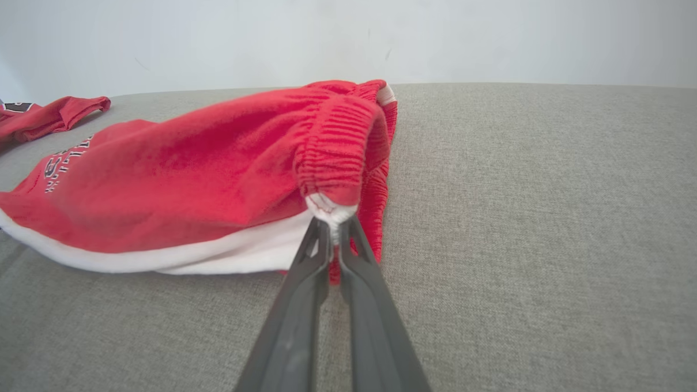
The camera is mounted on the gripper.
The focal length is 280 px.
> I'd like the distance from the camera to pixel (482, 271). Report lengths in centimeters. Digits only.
13.7
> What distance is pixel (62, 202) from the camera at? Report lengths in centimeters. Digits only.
15.8
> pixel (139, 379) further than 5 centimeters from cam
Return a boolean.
true
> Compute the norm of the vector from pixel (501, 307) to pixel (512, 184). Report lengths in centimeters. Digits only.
8.7
